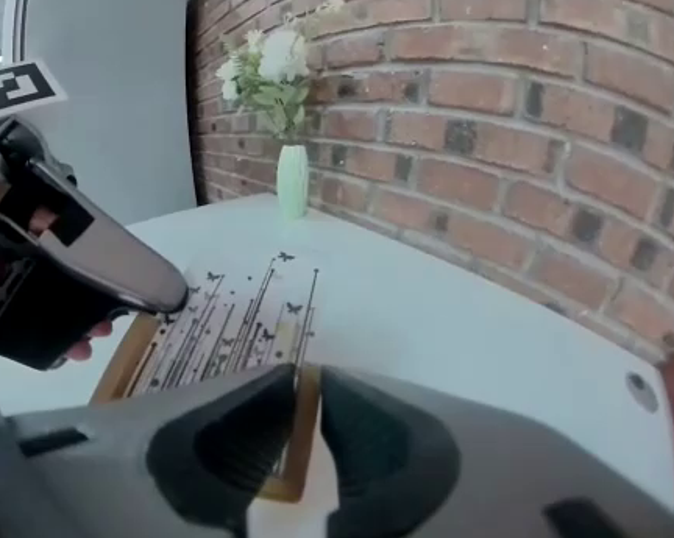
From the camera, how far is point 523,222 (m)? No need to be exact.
About 0.24m from the camera.
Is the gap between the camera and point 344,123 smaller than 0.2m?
No.
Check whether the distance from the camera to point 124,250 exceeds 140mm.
No.
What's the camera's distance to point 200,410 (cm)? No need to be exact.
6cm, roughly.
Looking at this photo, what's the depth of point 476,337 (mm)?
212mm or so.
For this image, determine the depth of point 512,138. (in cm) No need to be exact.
I'd say 22cm.
